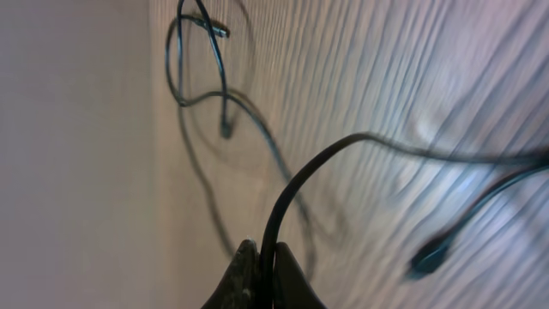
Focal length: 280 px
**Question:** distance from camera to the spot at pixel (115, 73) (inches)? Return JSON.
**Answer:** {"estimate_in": 15}

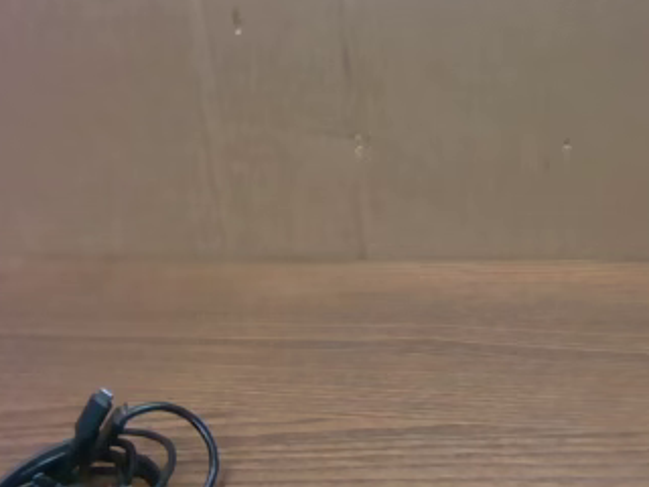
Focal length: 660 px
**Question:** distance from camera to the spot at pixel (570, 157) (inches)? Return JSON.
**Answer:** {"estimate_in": 22}

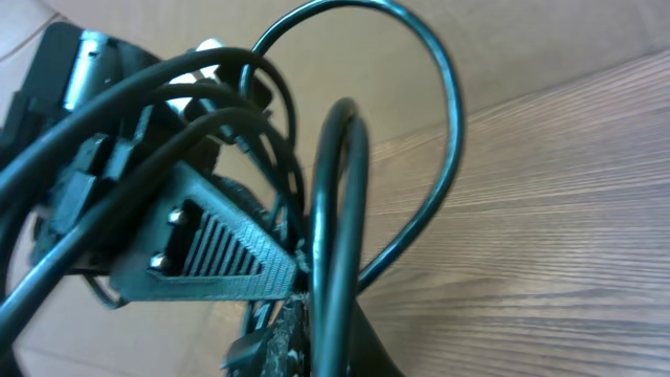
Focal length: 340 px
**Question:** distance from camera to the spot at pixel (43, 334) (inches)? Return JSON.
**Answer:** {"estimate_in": 30}

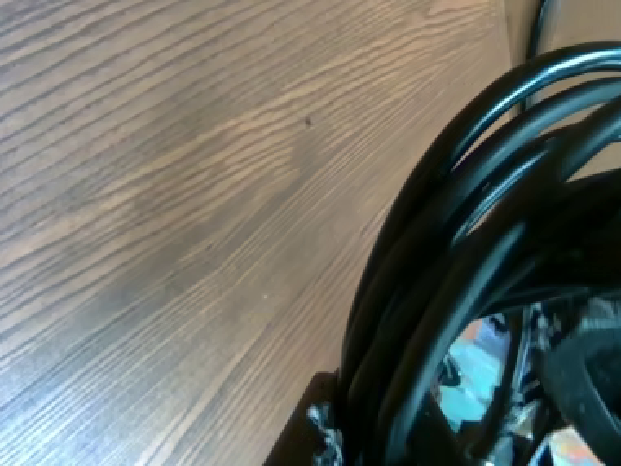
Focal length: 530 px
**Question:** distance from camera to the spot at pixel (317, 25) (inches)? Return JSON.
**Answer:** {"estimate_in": 18}

